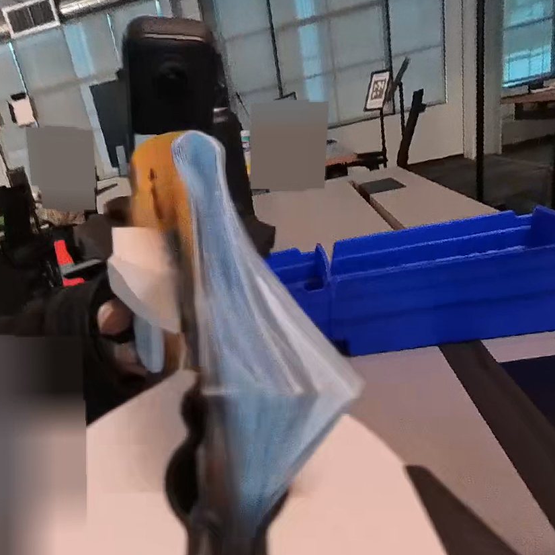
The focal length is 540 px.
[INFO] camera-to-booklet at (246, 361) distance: 3 inches
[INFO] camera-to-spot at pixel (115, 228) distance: 11 inches
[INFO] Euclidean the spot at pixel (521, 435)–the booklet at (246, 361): 18 inches
